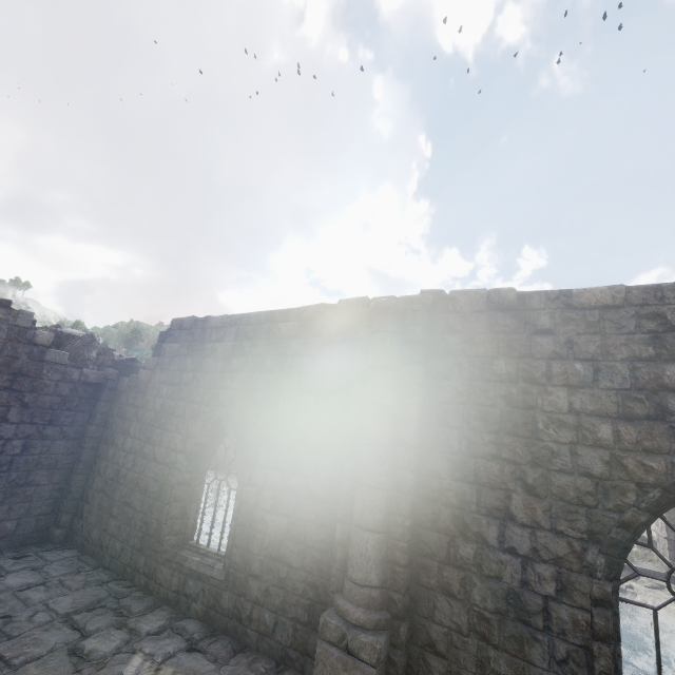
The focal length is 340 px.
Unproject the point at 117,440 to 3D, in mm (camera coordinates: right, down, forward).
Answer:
(-6572, 3073, 10086)

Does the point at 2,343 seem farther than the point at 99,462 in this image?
No

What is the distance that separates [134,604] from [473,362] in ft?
29.2

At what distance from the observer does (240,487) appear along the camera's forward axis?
24.4ft

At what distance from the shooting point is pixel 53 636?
620 cm

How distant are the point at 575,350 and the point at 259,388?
20.5 ft

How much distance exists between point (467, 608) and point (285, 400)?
4.78m

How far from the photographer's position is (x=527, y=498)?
197 inches

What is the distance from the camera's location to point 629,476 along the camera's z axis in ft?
14.9

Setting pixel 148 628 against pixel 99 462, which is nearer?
pixel 148 628

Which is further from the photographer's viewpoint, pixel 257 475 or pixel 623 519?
pixel 257 475

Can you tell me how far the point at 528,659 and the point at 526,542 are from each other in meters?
1.41

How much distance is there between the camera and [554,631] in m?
4.48

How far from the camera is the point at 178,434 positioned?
350 inches

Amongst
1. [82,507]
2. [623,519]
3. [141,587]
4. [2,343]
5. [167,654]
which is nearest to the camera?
[623,519]

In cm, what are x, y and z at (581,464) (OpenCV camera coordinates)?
(349, 182, 483)

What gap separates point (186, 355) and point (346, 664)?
7.71 metres

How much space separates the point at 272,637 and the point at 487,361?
6449 millimetres

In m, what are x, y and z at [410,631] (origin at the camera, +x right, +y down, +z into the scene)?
(1.15, 4.61, 5.29)

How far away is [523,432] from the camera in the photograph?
5.27 metres

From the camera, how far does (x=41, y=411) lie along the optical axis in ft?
31.4

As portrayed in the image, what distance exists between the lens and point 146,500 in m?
8.77

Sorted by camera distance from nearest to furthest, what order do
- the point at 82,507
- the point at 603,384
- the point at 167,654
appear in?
the point at 603,384 < the point at 167,654 < the point at 82,507
